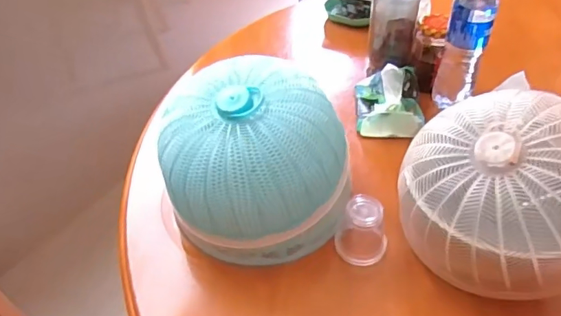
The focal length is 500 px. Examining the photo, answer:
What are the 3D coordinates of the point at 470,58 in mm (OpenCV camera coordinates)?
(283, -147, 747)

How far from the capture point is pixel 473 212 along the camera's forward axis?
1.690 ft

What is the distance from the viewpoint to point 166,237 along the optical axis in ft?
2.246

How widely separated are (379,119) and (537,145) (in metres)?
0.300

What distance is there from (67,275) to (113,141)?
0.451 m

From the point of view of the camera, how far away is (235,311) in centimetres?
59.6

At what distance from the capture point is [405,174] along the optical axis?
0.595 metres

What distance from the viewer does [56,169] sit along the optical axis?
1552 mm

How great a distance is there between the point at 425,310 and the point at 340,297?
99 mm

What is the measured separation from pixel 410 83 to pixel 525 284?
39.8 centimetres

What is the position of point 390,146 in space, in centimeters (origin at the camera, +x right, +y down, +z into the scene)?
(17.0, -1.8, 77.7)

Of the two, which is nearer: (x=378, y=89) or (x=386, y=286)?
(x=386, y=286)

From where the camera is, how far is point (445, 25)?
0.798 m

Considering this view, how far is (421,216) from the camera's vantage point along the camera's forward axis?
0.561 metres

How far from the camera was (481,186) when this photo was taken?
1.704ft

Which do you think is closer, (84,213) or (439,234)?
(439,234)

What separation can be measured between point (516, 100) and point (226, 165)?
12.90 inches

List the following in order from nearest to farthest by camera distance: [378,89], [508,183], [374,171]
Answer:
1. [508,183]
2. [374,171]
3. [378,89]

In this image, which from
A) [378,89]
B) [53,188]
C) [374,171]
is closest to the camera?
[374,171]

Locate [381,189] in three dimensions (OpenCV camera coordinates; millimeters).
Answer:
(141, 44, 703)

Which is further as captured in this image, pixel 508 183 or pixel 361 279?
pixel 361 279

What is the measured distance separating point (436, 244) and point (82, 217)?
1.359m

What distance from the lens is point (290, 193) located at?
0.561m
